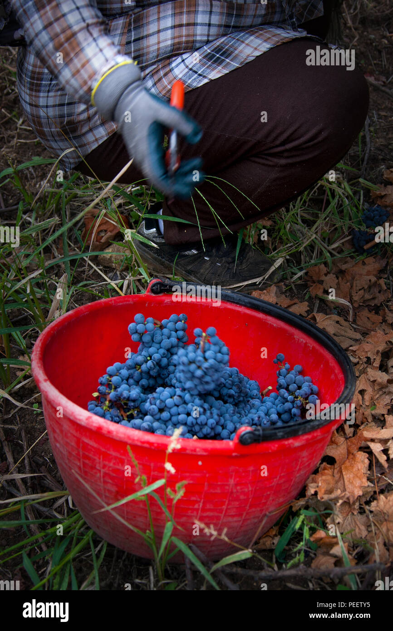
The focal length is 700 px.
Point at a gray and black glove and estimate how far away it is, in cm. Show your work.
Location: (148, 127)
Edges: (108, 72), (192, 190)
Apparent size = √((192 - 108)² + (190 - 72)²) = 145 px
True size ≈ 19.6 cm
Distance from the camera = focal length × true size / apparent size = 700 × 19.6 / 145 = 94.6 cm
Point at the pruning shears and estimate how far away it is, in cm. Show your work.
Location: (173, 134)
Edges: (173, 184), (178, 79)
Apparent size = √((178 - 173)² + (184 - 79)²) = 105 px
True size ≈ 14.1 cm
Distance from the camera = focal length × true size / apparent size = 700 × 14.1 / 105 = 94.0 cm
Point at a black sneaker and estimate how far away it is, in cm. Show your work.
Location: (208, 260)
Edges: (134, 245), (278, 275)
Apparent size = √((278 - 134)² + (275 - 245)²) = 147 px
True size ≈ 29.5 cm
Distance from the camera = focal length × true size / apparent size = 700 × 29.5 / 147 = 140.5 cm
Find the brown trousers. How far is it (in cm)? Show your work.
Location: (255, 141)
Edges: (104, 179), (361, 76)
Apparent size = √((361 - 104)² + (179 - 76)²) = 277 px
True size ≈ 47.4 cm
Distance from the camera = focal length × true size / apparent size = 700 × 47.4 / 277 = 119.8 cm
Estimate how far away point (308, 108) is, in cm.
117.1
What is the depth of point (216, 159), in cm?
122.8
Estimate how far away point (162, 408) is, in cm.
98.7
